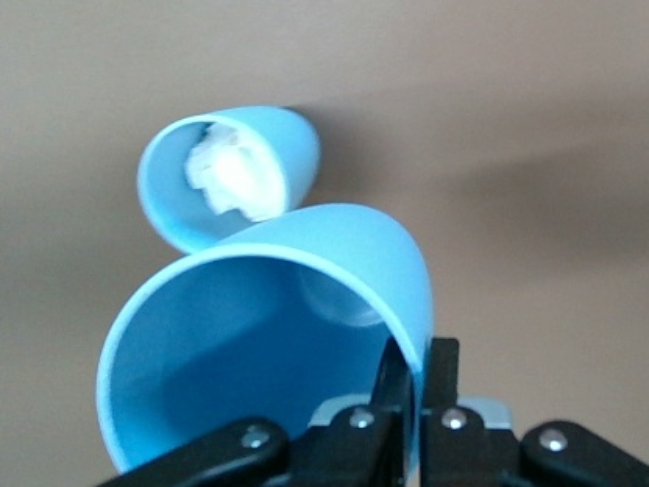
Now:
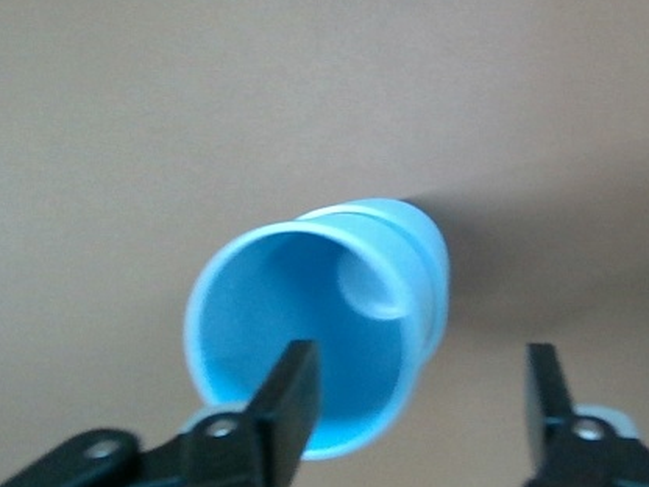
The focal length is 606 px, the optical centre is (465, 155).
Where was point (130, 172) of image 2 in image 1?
[53, 57]
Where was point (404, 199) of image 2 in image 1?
[290, 107]
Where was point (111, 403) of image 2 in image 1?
[41, 248]
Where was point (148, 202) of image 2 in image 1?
[71, 85]
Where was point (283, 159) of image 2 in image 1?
[188, 61]
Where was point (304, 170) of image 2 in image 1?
[207, 72]
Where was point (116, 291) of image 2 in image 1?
[43, 158]
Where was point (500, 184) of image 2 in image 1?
[372, 102]
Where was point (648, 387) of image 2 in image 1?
[478, 276]
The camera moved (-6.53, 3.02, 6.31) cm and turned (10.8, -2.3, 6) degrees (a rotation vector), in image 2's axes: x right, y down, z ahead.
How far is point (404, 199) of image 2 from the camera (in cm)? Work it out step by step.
Match in image 1: (290, 107)
Lens distortion: small
Without the rotation = (290, 107) rotated by (-10.8, 2.3, -6) degrees = (317, 239)
Disparity in x = 317 - 404 = -87 px
Pixels from centre = 317 - 465 = -148 px
Depth = (focal length × move right - pixels from centre × move ahead) / disparity = (606 × (-6.53) - (-148) × 6.31) / (-87) = (-3957.18 - (-933.88)) / (-87) = -3023.3 / (-87) = 34.8 cm
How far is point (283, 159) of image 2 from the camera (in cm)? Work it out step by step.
Match in image 1: (188, 61)
Lens distortion: small
Without the rotation = (188, 61) rotated by (-10.8, 2.3, -6) degrees = (217, 204)
Disparity in x = 217 - 283 = -66 px
Pixels from centre = 217 - 465 = -248 px
Depth = (focal length × move right - pixels from centre × move ahead) / disparity = (606 × (-6.53) - (-248) × 6.31) / (-66) = (-3957.18 - (-1564.88)) / (-66) = -2392.3 / (-66) = 36.2 cm
